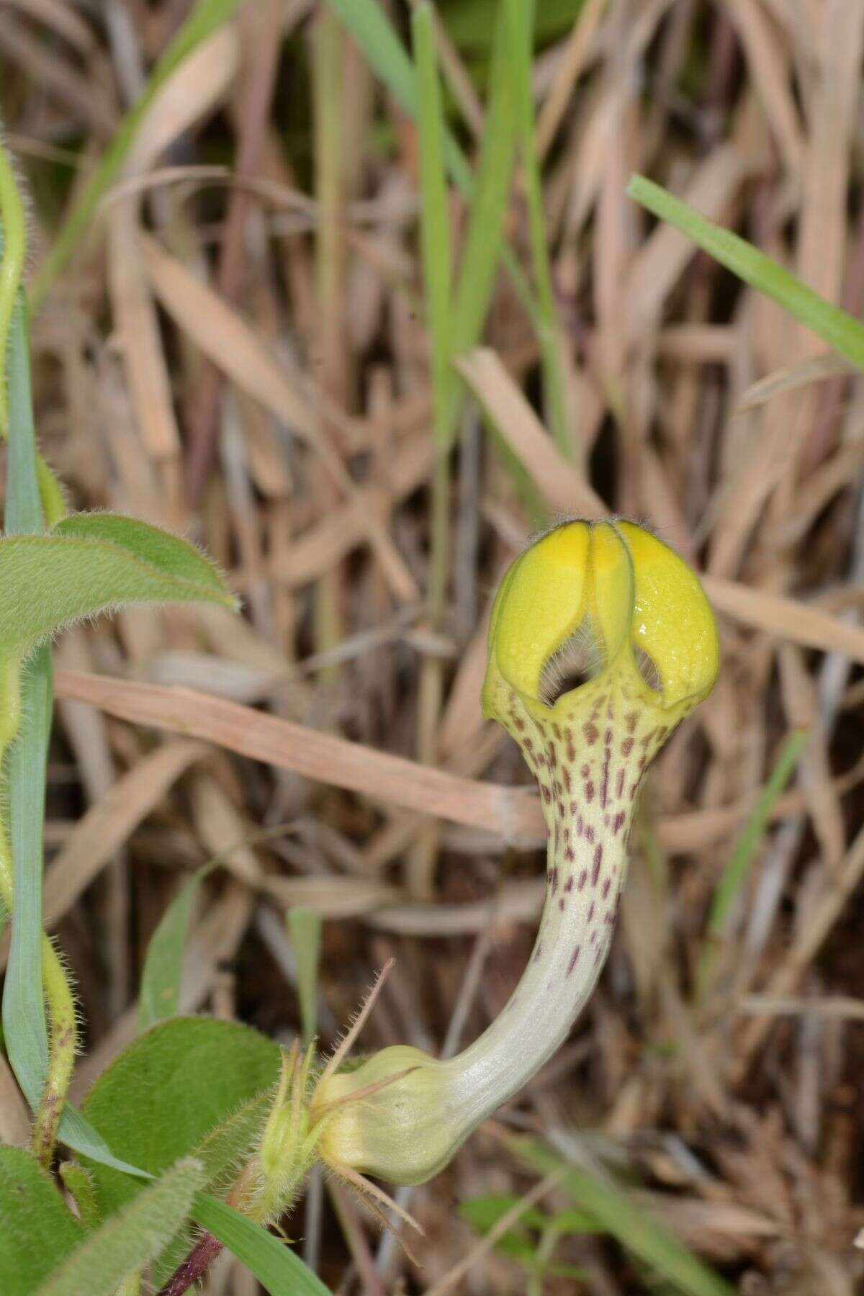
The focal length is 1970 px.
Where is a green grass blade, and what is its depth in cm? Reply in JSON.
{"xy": [754, 834], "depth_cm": 13.6}
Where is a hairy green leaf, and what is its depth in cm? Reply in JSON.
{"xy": [178, 1103], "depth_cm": 11.1}
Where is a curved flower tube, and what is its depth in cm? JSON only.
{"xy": [575, 808], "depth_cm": 10.5}
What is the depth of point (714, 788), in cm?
15.8
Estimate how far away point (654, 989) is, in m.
0.156
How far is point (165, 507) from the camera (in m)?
0.162
